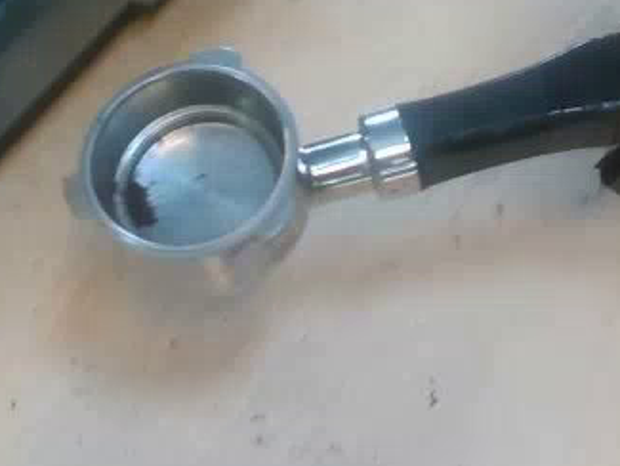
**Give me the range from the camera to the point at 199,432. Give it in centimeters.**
36

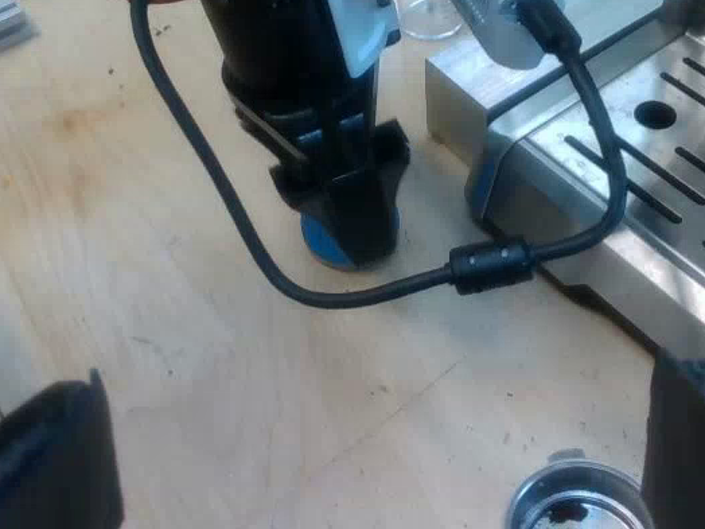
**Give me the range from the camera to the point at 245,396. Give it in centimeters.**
38

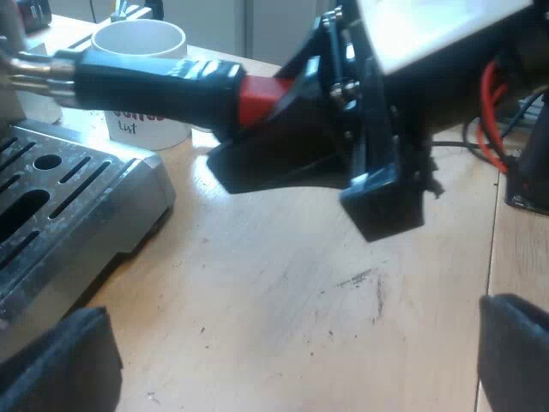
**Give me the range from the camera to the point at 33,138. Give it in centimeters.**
40

